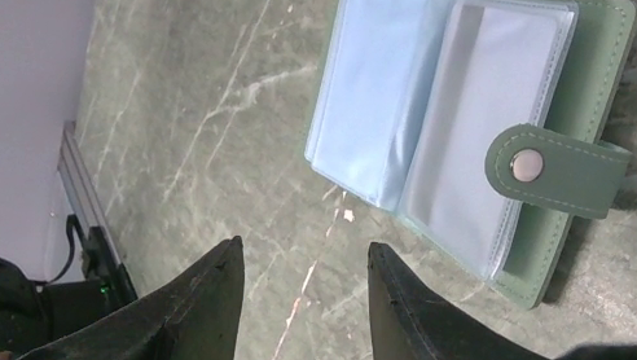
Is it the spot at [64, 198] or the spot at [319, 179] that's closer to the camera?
The spot at [319, 179]
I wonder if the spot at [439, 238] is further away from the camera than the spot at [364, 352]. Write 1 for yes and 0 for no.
0
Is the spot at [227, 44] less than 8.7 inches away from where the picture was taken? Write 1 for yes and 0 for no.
0
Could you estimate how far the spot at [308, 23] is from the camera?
12.3 inches
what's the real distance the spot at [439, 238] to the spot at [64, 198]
26.2 inches
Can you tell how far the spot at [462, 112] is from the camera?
7.8 inches
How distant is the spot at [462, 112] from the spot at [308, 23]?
5.6 inches
